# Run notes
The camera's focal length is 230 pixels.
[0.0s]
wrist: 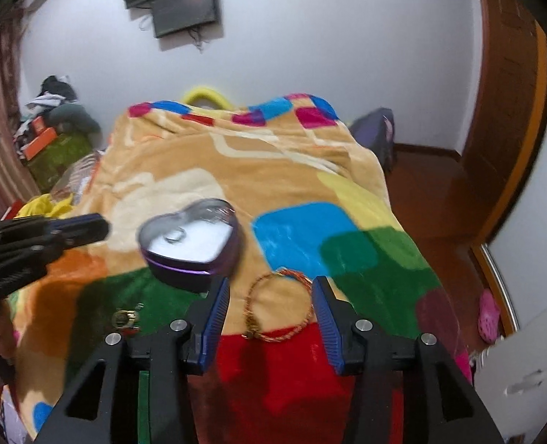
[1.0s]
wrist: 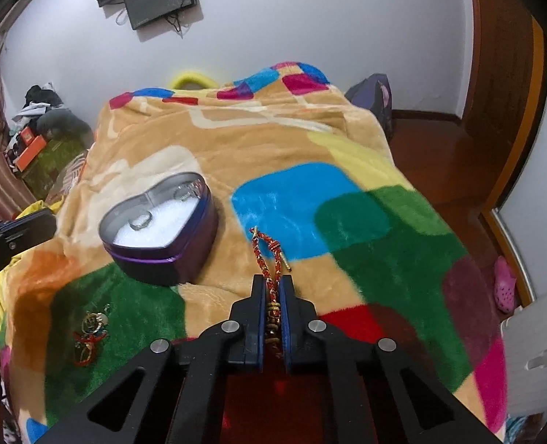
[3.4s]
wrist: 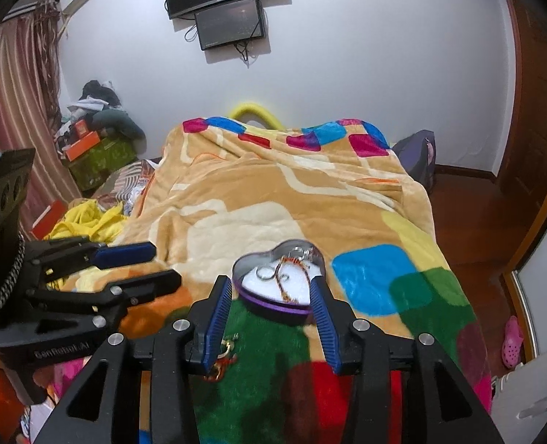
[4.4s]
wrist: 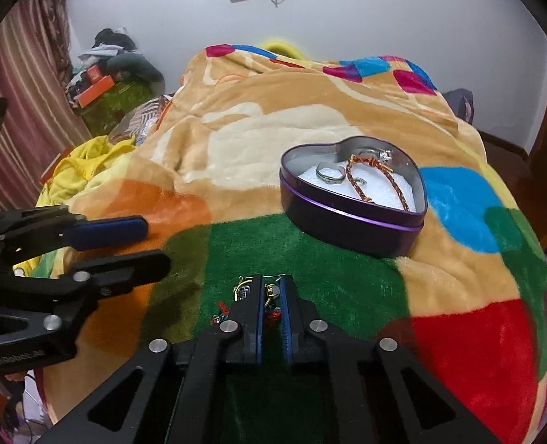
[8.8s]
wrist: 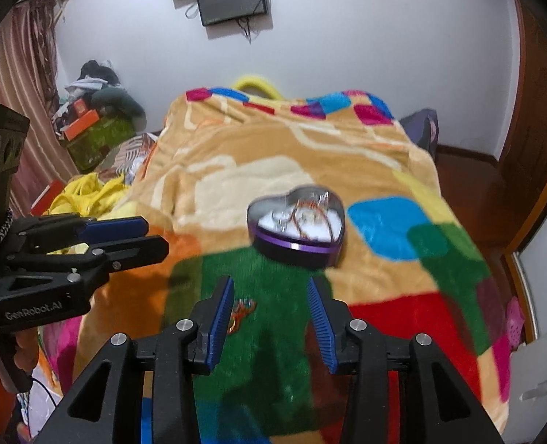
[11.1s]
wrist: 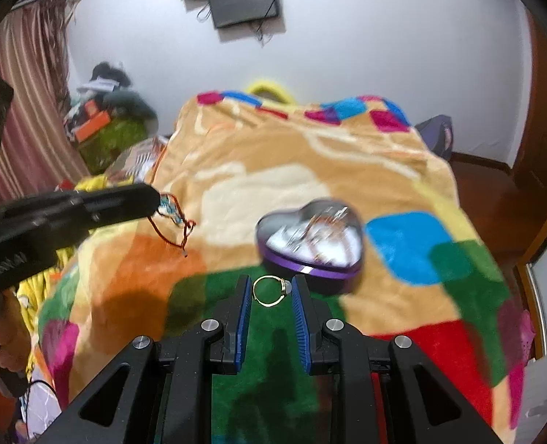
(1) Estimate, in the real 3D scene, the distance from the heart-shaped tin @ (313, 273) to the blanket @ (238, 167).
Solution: 9.1 inches
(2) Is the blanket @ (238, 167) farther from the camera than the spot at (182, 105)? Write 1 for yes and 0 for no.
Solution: 0
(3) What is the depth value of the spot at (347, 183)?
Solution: 11.4 inches
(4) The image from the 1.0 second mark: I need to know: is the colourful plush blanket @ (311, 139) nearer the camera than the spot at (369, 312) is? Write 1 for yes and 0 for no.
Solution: 0
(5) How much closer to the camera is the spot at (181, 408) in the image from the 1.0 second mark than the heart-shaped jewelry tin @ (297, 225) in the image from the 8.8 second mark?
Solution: 7.2 inches
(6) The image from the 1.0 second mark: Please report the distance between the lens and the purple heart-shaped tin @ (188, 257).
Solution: 5.2 inches
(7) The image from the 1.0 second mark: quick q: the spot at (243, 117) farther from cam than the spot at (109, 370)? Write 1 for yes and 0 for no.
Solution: 1
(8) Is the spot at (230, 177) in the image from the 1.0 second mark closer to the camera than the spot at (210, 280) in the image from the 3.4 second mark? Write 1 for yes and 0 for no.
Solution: 1
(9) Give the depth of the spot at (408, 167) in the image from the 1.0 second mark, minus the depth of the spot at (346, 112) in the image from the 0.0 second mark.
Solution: -11.5 inches
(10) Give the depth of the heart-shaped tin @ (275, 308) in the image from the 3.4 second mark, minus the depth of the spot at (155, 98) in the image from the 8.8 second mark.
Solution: -45.5 inches
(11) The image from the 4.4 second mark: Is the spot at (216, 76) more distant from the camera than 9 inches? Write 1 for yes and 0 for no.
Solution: 1
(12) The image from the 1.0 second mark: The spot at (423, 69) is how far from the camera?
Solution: 41.7 inches
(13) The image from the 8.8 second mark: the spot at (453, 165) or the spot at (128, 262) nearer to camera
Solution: the spot at (128, 262)
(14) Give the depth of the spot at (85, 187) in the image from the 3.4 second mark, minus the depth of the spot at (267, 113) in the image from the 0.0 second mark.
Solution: 26.1 inches
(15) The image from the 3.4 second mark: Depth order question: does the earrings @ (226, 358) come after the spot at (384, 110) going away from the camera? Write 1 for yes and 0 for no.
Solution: 0
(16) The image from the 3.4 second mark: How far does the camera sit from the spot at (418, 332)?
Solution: 6.8 inches
